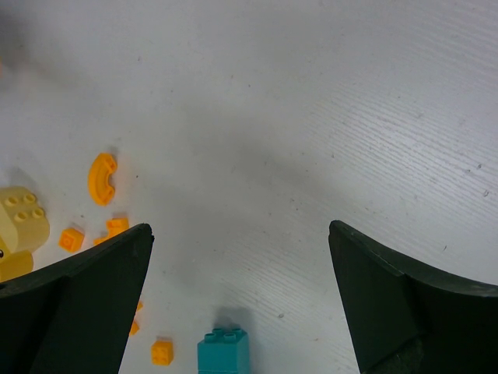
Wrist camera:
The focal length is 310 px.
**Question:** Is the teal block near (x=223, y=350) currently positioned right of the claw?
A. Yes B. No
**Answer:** B

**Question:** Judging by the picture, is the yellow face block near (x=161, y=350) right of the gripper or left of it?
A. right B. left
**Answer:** B

